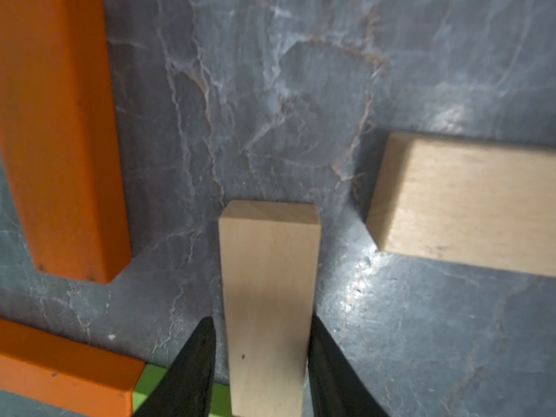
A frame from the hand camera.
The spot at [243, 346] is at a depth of 8.7cm.
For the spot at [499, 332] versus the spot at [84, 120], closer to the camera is the spot at [84, 120].
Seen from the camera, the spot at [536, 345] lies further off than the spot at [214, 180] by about 2.2cm.
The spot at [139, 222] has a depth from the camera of 9.0cm.
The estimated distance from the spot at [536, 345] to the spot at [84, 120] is 18.8cm.
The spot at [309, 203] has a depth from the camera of 8.8cm.
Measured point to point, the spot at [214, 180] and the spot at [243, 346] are 5.8cm apart.
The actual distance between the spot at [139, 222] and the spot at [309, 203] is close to 6.8cm.
